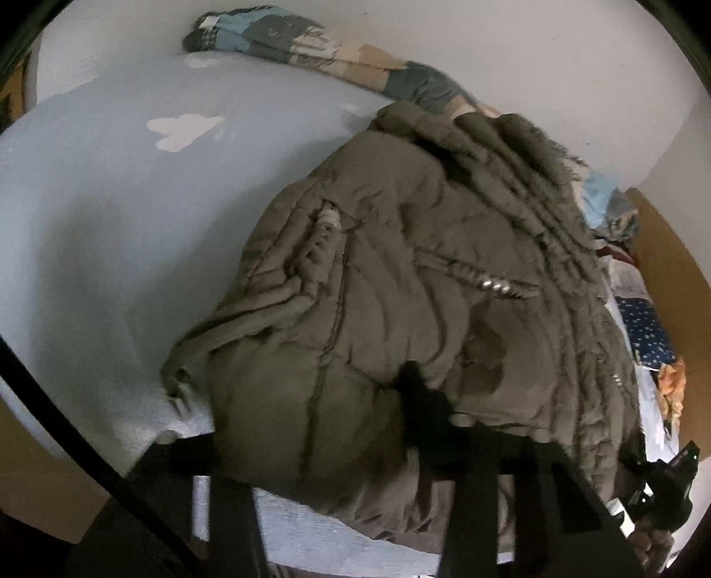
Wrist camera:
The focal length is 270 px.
(1) how far between pixel (299,380) and pixel (483,163)
Answer in m.
Solution: distance from pixel (299,380) to pixel (483,163) is roughly 0.300 m
(2) How far is pixel (169,427) away from pixel (131,367), in m?
Solution: The direct distance between pixel (169,427) and pixel (131,367) works out to 0.037 m.
(3) Looking at this photo, is pixel (299,380) or pixel (308,223) farther from where the picture was taken?
Solution: Of pixel (299,380) and pixel (308,223), the camera is farther from pixel (308,223).
(4) How far away from the viewer does pixel (131,367) sit, in m?
Solution: In camera coordinates, pixel (131,367) has a depth of 0.101 m.
(5) Depth-wise, which is further back, pixel (169,427) or pixel (483,163)?
Solution: Between pixel (169,427) and pixel (483,163), the object deeper in the scene is pixel (483,163).
(6) What's the depth to pixel (320,471), in m?
Solution: From the viewpoint of this photo, pixel (320,471) is 0.071 m away.
(7) Give me the direct distance from pixel (308,223) to pixel (479,378). Answer in m.
Solution: A string stretched from pixel (308,223) to pixel (479,378) would measure 0.121 m.
(8) Estimate the camera's range to pixel (479,378). Answer in m.
Solution: Pixel (479,378) lies at roughly 0.134 m from the camera.
